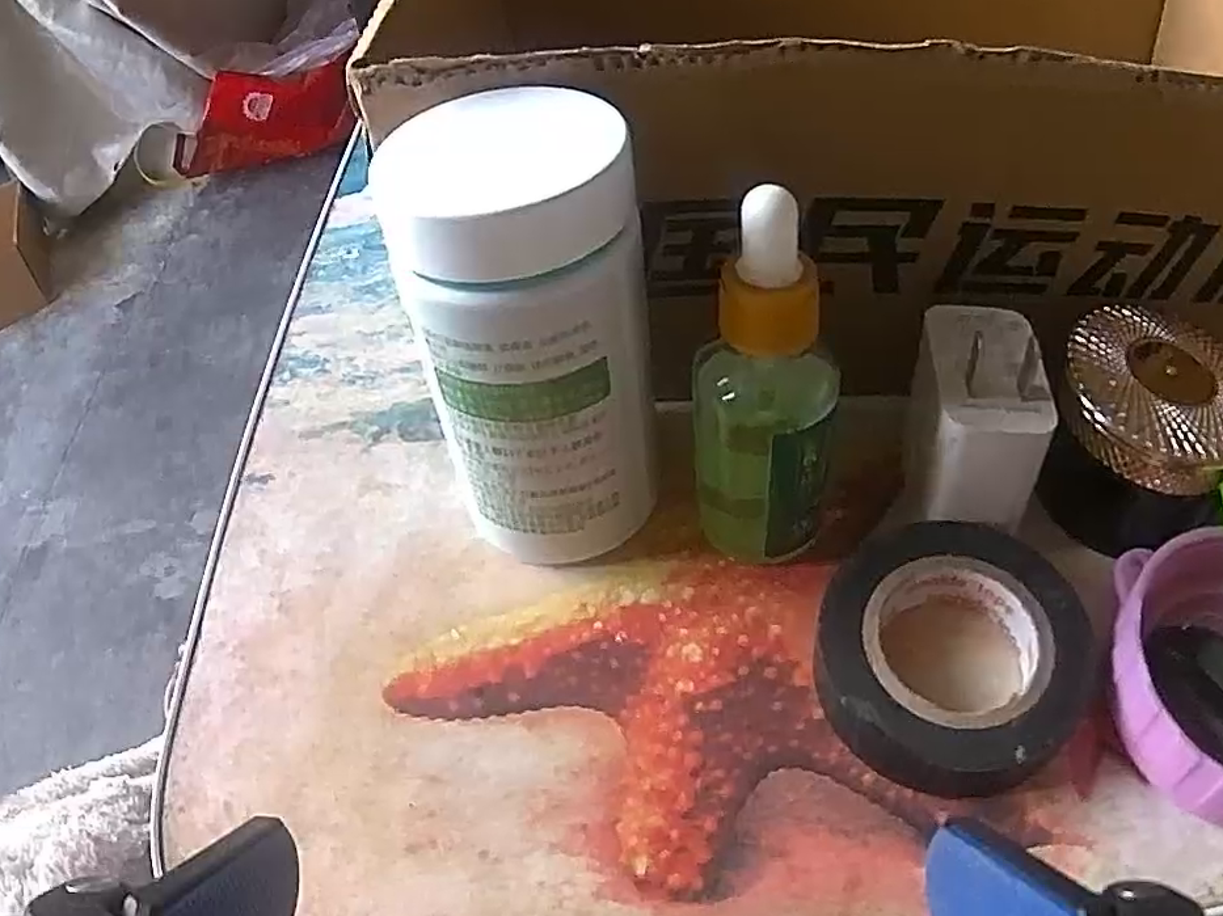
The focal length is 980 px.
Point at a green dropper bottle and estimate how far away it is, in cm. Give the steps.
Pixel: (766, 388)
Opposite edges: (692, 372), (839, 372)
Span in the image = 839 - 692 = 147 px
Real span: about 3.2 cm
Distance from the camera = focal length * real span / span in the image = 980 * 3.2 / 147 = 21.3 cm
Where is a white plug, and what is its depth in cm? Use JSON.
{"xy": [979, 421], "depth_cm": 20.5}
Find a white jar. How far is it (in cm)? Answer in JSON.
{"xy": [527, 323], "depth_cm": 18.5}
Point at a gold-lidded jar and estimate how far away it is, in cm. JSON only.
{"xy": [1163, 401], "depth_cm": 20.9}
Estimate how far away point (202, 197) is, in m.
1.227
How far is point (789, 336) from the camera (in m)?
0.190
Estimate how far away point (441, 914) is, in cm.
20.4
